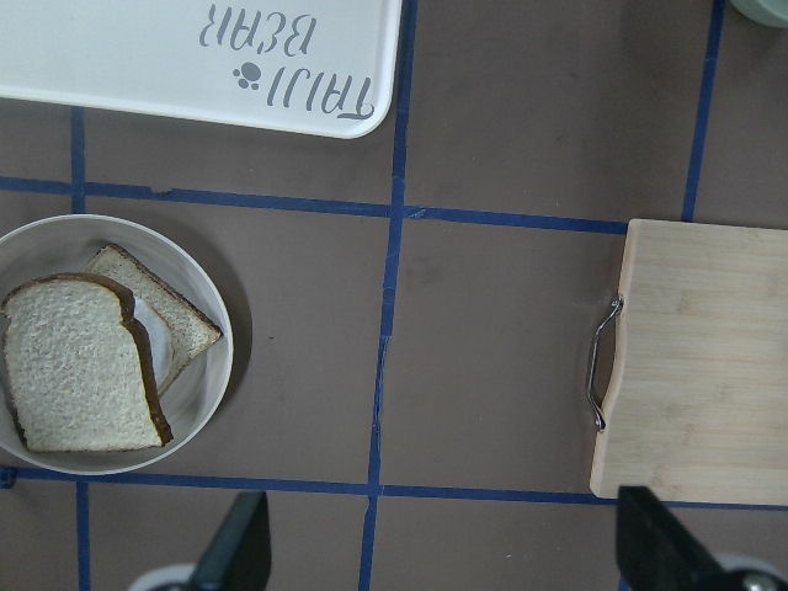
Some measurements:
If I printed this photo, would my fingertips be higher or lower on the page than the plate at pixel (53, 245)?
lower
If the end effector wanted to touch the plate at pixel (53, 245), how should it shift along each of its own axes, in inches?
left: 11.0 in, up: 2.5 in, forward: 11.4 in
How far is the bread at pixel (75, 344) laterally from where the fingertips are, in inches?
left: 9.5 in
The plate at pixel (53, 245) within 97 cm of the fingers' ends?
yes
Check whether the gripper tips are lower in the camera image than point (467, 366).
yes
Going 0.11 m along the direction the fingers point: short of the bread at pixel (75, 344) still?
yes
